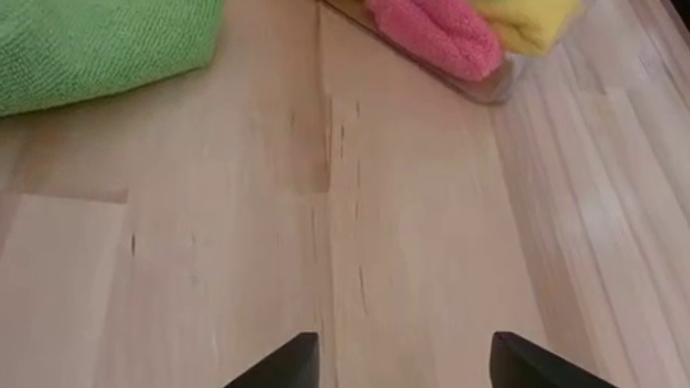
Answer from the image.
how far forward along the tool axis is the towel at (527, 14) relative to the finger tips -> 24.2 centimetres
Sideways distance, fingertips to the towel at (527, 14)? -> 8.9 centimetres right
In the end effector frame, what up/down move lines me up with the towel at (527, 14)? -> 9.5 centimetres up
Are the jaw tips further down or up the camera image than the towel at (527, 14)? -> down
